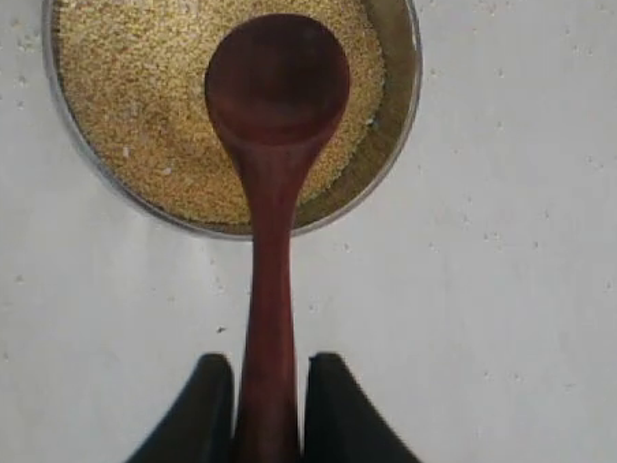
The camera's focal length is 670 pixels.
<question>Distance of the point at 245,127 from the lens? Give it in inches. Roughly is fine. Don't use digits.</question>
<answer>six inches</answer>
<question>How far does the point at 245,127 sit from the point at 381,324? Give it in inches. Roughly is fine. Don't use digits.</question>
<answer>eight inches</answer>
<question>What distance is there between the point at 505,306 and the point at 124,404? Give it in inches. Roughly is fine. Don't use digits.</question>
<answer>eight inches</answer>
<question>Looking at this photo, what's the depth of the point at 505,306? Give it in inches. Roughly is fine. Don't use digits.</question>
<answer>fourteen inches</answer>
